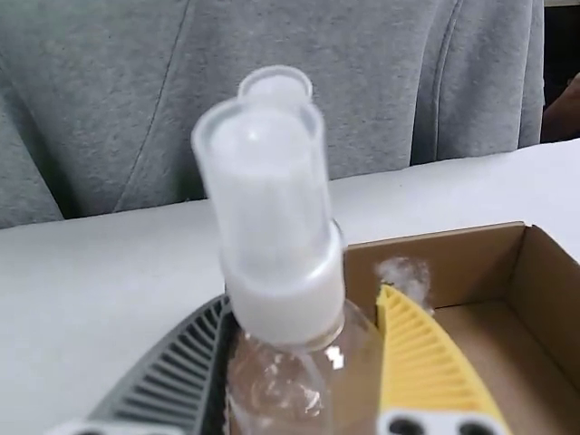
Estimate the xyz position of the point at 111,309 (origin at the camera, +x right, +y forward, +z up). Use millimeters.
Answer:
(-116, 268, -58)

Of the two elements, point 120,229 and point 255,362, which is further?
point 120,229

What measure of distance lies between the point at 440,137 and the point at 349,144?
108 millimetres

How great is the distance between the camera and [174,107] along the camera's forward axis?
0.327 metres

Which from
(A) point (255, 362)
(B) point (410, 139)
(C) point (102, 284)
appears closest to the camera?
(A) point (255, 362)

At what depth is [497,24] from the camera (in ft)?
1.173

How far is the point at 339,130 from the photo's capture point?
0.369 m

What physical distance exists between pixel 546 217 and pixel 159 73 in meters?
0.326

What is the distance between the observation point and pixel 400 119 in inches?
14.96

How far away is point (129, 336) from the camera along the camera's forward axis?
0.816 ft

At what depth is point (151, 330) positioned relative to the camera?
252 millimetres

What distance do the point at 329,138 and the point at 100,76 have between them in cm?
19.1

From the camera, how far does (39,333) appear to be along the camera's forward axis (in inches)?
10.00

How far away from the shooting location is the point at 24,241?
0.336 meters

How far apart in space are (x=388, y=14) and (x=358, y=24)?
25 mm

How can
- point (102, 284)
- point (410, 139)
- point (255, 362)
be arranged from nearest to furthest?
point (255, 362), point (102, 284), point (410, 139)

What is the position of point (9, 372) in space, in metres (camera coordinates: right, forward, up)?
(-0.159, 0.231, -0.086)

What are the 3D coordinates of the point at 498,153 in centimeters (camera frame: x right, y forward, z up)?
(21.5, 42.4, 6.9)

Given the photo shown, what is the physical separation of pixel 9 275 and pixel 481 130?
43.1cm

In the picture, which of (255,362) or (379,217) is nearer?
(255,362)

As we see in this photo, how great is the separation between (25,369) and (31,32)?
22.2cm

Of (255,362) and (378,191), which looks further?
(378,191)

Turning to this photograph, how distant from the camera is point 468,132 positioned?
0.410 m
